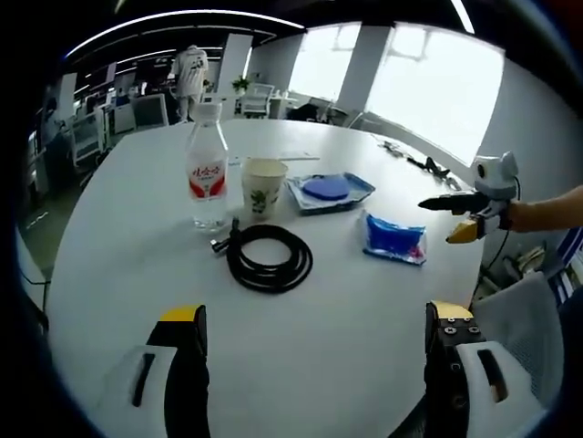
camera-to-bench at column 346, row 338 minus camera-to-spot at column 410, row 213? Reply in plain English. Around -27.6 cm, I think.
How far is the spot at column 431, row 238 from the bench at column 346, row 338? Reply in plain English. roughly 33.4 cm
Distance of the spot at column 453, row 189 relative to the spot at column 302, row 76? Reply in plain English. I'd say 390.4 cm.
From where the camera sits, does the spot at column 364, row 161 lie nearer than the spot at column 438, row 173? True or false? True.
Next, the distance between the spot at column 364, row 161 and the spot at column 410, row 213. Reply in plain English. Roughly 33.9 cm.
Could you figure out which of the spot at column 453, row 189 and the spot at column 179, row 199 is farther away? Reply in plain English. The spot at column 453, row 189 is deeper.
